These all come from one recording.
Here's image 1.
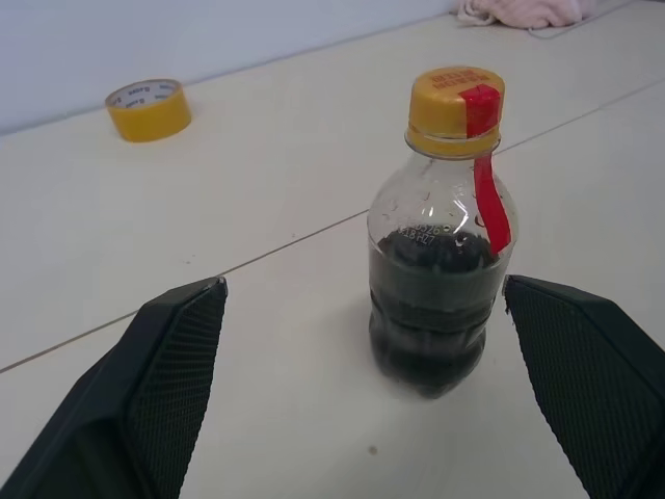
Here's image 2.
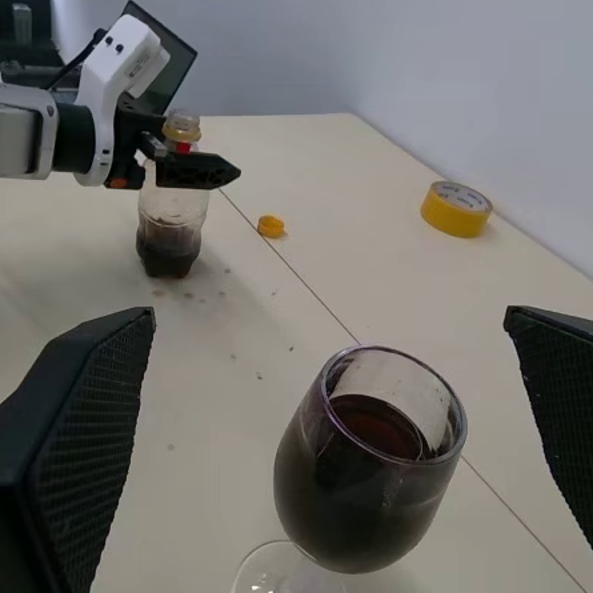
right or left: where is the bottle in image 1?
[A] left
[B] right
B
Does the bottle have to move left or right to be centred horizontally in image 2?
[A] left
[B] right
B
